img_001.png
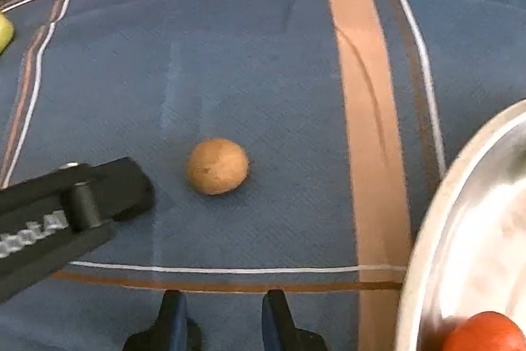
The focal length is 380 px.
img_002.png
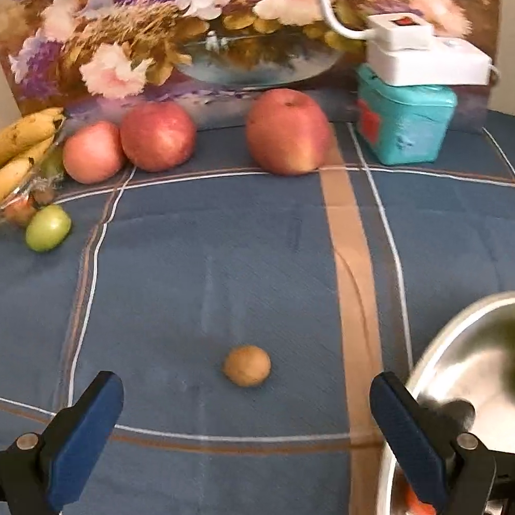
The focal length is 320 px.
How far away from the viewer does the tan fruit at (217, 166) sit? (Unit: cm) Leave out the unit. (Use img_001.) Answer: 15.8
